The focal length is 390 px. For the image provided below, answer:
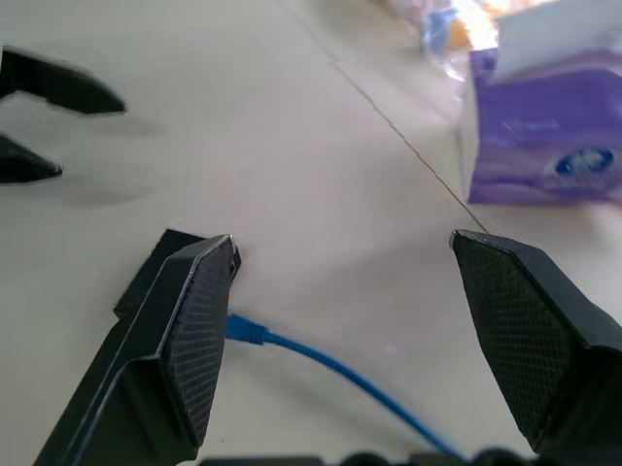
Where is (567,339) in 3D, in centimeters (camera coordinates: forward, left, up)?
(6.0, -4.2, -1.7)

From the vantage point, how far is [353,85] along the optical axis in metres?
0.35

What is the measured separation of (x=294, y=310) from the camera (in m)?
0.21

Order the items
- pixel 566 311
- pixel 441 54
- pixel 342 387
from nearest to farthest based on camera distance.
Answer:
pixel 566 311
pixel 342 387
pixel 441 54

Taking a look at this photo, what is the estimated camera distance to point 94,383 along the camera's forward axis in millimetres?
56

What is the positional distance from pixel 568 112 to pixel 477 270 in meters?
0.19

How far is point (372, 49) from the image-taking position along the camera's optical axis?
1.263 ft

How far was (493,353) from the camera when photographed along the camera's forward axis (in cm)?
8.2

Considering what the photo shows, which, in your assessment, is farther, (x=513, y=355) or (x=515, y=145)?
(x=515, y=145)

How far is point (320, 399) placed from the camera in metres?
0.18

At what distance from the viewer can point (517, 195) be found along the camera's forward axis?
0.26m

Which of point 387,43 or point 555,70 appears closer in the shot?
point 555,70

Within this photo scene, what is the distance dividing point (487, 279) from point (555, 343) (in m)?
0.02

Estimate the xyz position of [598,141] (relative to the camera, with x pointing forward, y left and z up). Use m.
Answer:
(0.221, -0.171, 0.053)

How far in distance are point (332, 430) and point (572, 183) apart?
21.9 cm

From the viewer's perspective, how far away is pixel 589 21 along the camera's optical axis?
21.6 centimetres

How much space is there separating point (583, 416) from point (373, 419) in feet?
0.42

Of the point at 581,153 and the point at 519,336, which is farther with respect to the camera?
the point at 581,153

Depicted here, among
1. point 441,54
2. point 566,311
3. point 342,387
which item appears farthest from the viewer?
point 441,54

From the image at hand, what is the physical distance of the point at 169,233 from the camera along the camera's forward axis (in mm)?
239

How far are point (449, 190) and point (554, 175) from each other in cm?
6.5

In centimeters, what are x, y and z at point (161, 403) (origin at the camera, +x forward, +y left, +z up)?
(6.3, 2.4, -2.8)
